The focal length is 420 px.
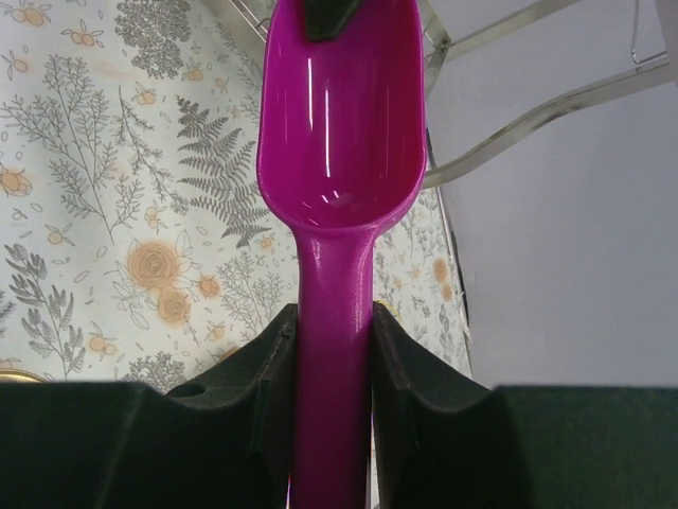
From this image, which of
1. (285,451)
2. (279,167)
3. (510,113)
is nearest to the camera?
(285,451)

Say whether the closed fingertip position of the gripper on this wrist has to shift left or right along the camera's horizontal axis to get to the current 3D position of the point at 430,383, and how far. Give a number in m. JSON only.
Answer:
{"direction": "right", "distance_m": 0.019}

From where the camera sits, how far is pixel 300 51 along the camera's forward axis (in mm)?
161

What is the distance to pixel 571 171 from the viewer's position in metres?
0.591

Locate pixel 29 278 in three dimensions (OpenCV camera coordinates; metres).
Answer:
(-0.231, 0.014, 0.306)

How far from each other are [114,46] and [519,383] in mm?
725

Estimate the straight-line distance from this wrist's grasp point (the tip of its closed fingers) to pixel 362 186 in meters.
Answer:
0.047

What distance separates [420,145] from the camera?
13.9 centimetres

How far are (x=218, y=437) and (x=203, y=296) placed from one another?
36.6cm

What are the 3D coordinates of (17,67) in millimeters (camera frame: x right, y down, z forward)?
(-243, -145, 311)

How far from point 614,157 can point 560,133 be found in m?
0.079

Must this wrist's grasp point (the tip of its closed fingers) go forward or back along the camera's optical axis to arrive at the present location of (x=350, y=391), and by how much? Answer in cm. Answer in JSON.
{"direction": "back", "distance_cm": 3.2}

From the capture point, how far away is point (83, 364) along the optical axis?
1.069 feet

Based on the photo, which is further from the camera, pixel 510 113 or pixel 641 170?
pixel 510 113

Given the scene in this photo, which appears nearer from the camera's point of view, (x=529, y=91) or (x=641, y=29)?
(x=641, y=29)

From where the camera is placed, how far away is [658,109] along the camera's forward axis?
1.665ft

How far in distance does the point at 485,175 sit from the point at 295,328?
0.629 metres

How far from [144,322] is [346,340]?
0.978 ft

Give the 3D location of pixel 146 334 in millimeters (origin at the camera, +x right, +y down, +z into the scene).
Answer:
(-168, 66, 360)

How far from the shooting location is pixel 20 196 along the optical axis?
306 millimetres

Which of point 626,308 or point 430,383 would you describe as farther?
point 626,308

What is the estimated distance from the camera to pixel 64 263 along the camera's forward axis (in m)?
0.322

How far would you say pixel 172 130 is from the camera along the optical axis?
1.278 feet

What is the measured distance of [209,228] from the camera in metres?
0.408

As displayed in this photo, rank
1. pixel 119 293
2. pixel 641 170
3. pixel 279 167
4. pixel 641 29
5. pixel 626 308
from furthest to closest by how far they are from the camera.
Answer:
pixel 626 308 > pixel 641 170 > pixel 641 29 > pixel 119 293 > pixel 279 167

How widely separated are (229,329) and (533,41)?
549 mm

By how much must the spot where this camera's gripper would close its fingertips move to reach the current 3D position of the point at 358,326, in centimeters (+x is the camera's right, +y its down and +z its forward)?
(0.7, 0.0, -2.9)
